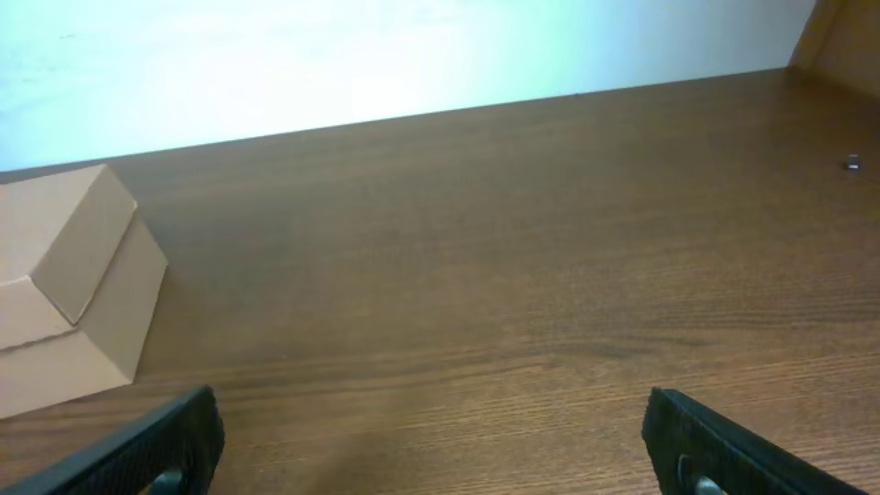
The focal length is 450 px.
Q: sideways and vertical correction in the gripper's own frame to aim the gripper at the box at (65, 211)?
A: left 24.1 centimetres; down 2.7 centimetres
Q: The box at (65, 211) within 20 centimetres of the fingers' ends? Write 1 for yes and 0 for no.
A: 0
